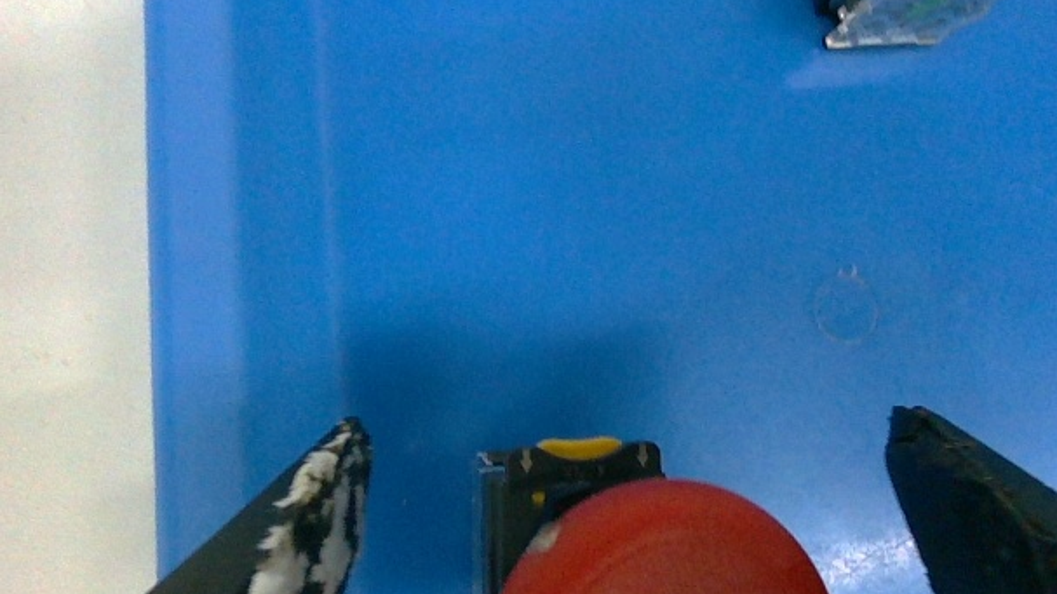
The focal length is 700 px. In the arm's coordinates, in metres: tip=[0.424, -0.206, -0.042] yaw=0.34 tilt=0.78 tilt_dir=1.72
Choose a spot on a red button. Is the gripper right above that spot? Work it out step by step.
Red button: at (664, 586)
Spot straight below the gripper: (610, 439)
Offset right in the picture ≈ -0.004 m
Offset up in the picture ≈ -0.015 m
Picture right, in the arm's axes = (cos(yaw), sin(yaw)) = (cos(0.34), sin(0.34)) = (0.943, 0.333)
Picture up, in the arm's axes = (-sin(yaw), cos(yaw)) = (-0.333, 0.943)
Move = offset right × picture right + offset up × picture up = -0.004 × (0.943, 0.333) + (-0.015) × (-0.333, 0.943) = (0.001, -0.015) m
Target = tip + move = (0.424, -0.206) + (0.001, -0.015) = (0.425, -0.221) m
Distance to move = √(0.001² + (-0.015)²) = 0.015 m
Lined up (within 0.02 m)? 0.015 < 0.02, so yes
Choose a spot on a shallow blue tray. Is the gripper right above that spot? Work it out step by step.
Shallow blue tray: at (523, 161)
Spot straight below the gripper: (610, 439)
Offset right in the picture ≈ -0.011 m
Offset up in the picture ≈ 0.058 m
Picture right, in the arm's axes = (cos(yaw), sin(yaw)) = (cos(0.34), sin(0.34)) = (0.943, 0.333)
Picture up, in the arm's axes = (-sin(yaw), cos(yaw)) = (-0.333, 0.943)
Move = offset right × picture right + offset up × picture up = -0.011 × (0.943, 0.333) + 0.058 × (-0.333, 0.943) = (-0.030, 0.051) m
Target = tip + move = (0.424, -0.206) + (-0.030, 0.051) = (0.394, -0.155) m
Distance to move = √((-0.030)² + 0.051²) = 0.059 m
Lined up (within 0.02 m)? 0.059 ≥ 0.02, so no
